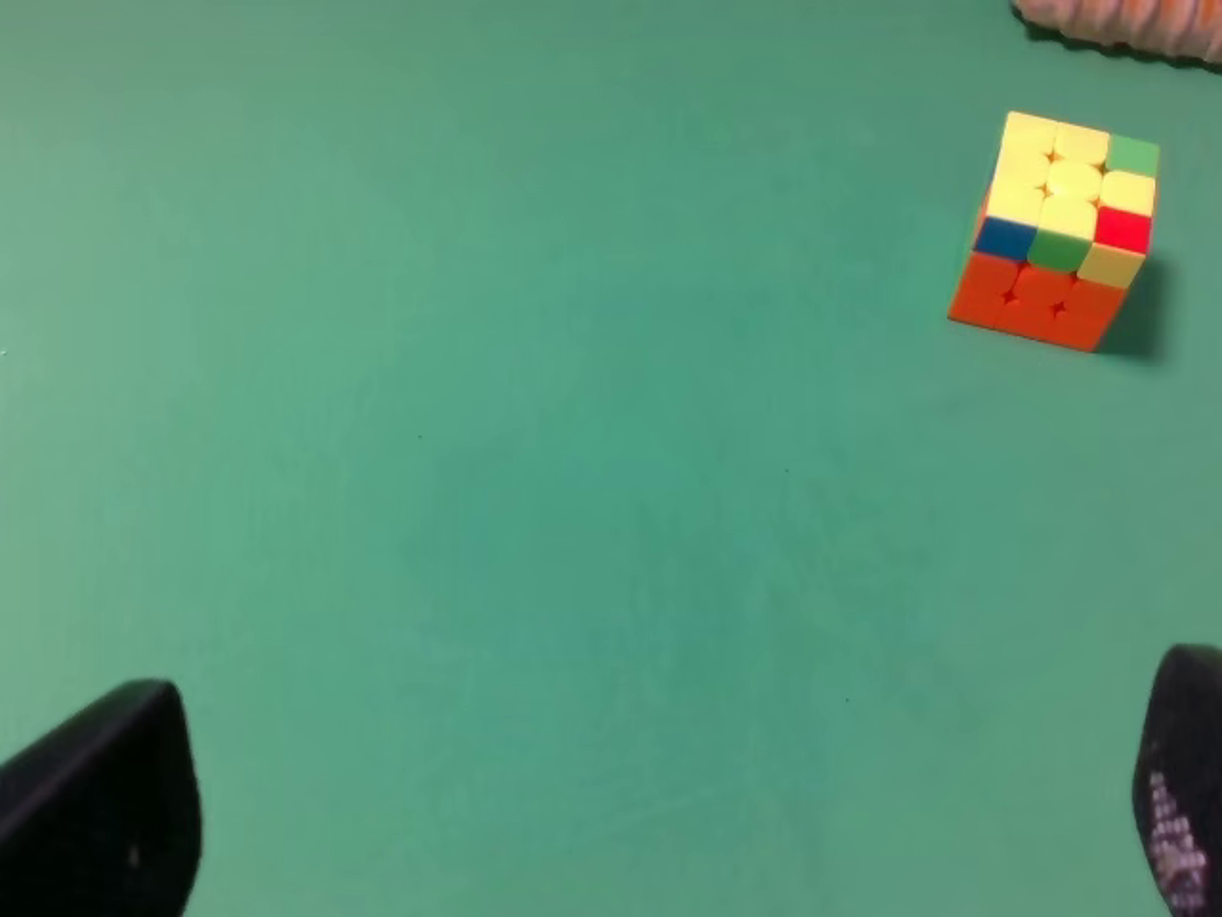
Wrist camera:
**the depth at the cube at pixel x=1058, y=253?**
About 0.399 meters

**What does the cube at pixel x=1058, y=253 measure across?**
About 0.055 meters

